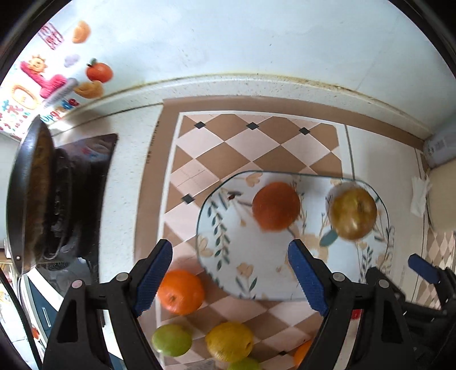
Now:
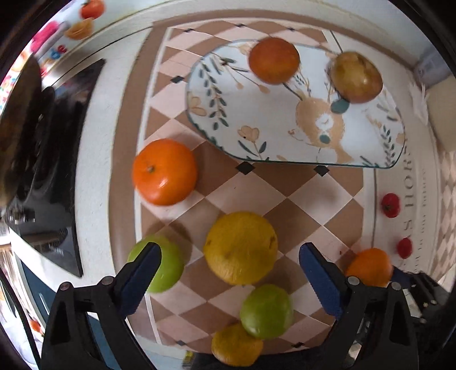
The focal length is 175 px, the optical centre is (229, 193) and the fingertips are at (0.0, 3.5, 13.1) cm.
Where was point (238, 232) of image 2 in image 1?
[228, 342]
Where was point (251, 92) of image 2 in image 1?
[252, 231]
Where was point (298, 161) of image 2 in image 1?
[276, 298]
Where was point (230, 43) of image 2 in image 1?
[238, 173]
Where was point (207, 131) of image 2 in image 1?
[212, 273]
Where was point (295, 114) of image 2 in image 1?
[286, 252]
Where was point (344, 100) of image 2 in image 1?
[334, 233]
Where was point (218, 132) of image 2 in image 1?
[221, 271]
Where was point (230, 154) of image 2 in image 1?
[228, 291]
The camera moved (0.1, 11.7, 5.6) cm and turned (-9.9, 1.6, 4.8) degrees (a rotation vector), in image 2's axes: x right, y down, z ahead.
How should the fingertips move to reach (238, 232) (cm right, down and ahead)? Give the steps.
Same point in image 1: (228, 342)
Lens distortion: too large to triangulate
Depth ≈ 12.2 cm
Right of the camera = (x - centre x) × depth / focal length = (238 - 229) × 12.2 / 175 = 0.6 cm
Down from the camera = (y - centre y) × depth / focal length = (232 - 193) × 12.2 / 175 = 2.7 cm
Offset = (right, down, depth) - fingertips = (0.6, 2.7, 12.2) - (0.0, 3.5, 13.1) = (0.6, -0.8, -0.9) cm
Would closing now pinch that exact spot? yes
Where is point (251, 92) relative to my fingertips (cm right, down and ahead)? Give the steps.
Same point in image 1: (252, 231)
Lens distortion: too large to triangulate
Depth ≈ 16.6 cm
Right of the camera ≈ 2.4 cm
Down from the camera ≈ -10.9 cm
Offset = (right, down, depth) - fingertips = (2.4, -10.9, 16.6) - (0.0, 3.5, 13.1) = (2.4, -14.4, 3.5) cm
Would closing now pinch that exact spot? no
